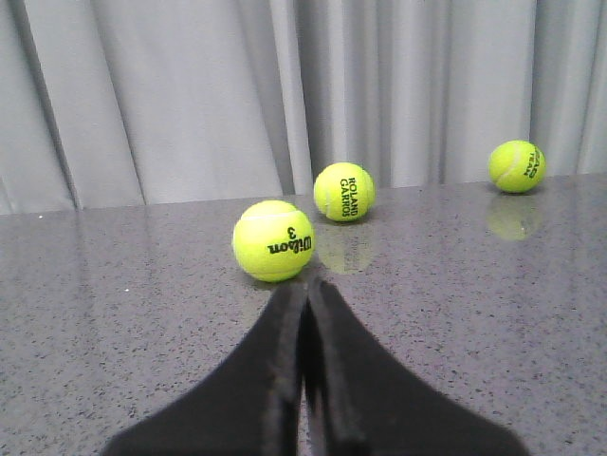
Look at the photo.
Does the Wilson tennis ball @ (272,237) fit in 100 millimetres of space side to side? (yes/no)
yes
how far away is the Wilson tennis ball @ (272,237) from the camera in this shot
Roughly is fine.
approx. 361 millimetres
